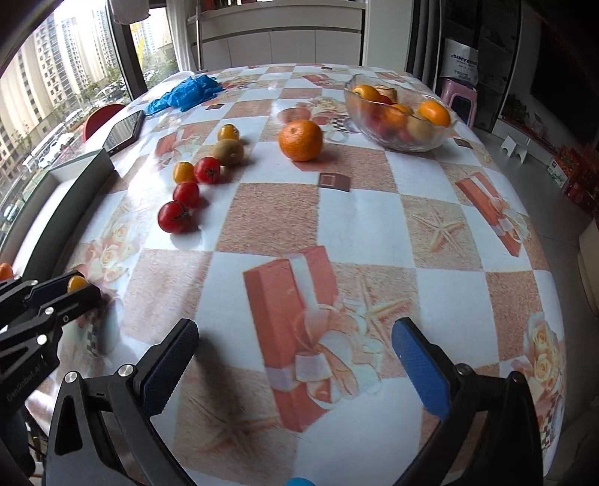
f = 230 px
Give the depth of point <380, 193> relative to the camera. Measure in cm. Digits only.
16.5
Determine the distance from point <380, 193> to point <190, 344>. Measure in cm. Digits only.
16.3
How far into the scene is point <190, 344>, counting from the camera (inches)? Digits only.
3.9
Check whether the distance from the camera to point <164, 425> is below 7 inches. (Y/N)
Y
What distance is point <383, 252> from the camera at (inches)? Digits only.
5.4
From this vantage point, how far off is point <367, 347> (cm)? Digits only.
10.8
